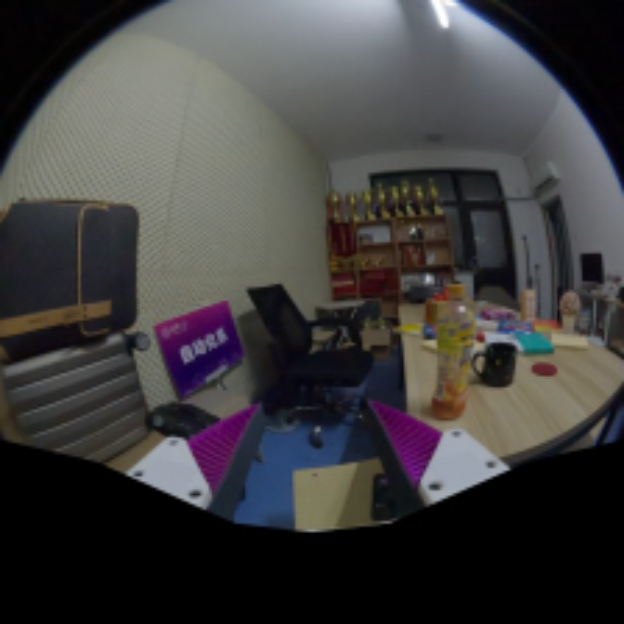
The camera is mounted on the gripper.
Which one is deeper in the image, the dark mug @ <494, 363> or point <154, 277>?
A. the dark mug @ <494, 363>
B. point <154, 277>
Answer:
B. point <154, 277>
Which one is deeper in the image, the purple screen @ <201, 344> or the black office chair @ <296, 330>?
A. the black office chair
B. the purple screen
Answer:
A. the black office chair
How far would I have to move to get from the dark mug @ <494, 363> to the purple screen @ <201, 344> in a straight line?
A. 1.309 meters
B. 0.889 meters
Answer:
A. 1.309 meters
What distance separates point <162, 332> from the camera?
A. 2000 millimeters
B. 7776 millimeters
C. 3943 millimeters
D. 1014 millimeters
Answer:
D. 1014 millimeters
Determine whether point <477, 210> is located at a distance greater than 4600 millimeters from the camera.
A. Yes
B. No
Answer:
B. No
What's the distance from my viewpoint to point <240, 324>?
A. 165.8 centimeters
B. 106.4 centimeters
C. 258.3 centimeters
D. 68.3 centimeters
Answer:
A. 165.8 centimeters
